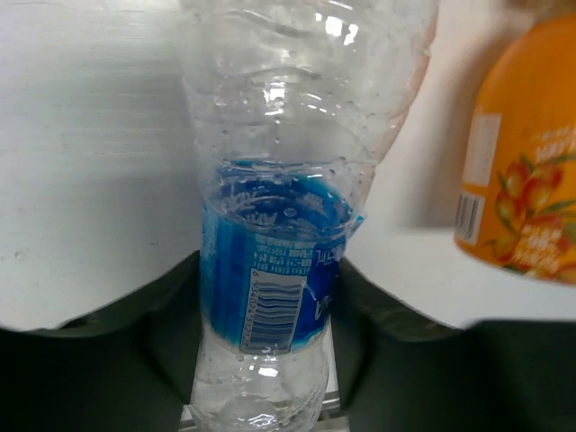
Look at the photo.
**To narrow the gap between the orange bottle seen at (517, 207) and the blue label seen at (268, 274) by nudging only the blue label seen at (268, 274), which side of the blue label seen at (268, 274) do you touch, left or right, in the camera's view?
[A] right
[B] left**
B

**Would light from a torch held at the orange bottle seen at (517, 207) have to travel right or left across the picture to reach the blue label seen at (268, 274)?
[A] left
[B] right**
A

